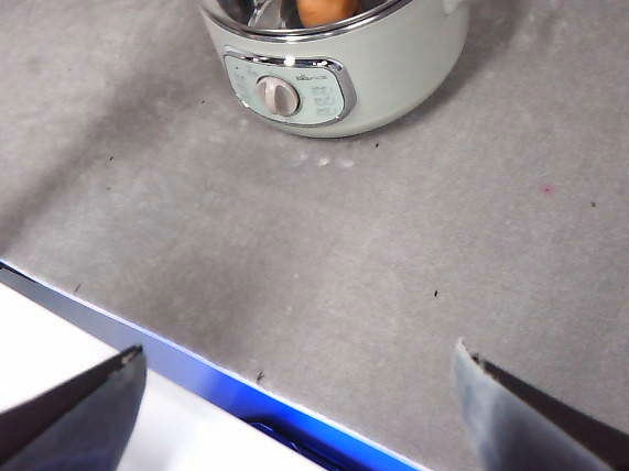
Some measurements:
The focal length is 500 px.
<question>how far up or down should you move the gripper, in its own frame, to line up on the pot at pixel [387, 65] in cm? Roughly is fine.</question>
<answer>Up: 8 centimeters.</answer>
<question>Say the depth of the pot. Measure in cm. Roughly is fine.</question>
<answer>Approx. 40 centimeters.</answer>
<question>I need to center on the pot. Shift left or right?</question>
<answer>Right.</answer>
